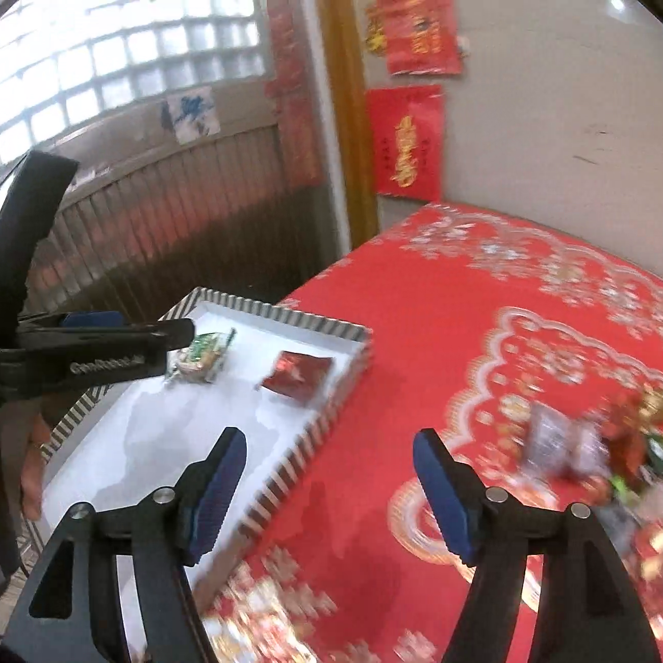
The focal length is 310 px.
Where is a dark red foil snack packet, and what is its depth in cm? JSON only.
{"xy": [298, 376], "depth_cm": 22.3}
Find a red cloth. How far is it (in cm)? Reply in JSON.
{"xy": [351, 549], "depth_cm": 16.9}
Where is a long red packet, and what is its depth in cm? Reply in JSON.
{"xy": [405, 116], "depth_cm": 50.0}
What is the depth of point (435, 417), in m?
0.23
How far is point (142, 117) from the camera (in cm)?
28.6
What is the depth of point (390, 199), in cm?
67.2
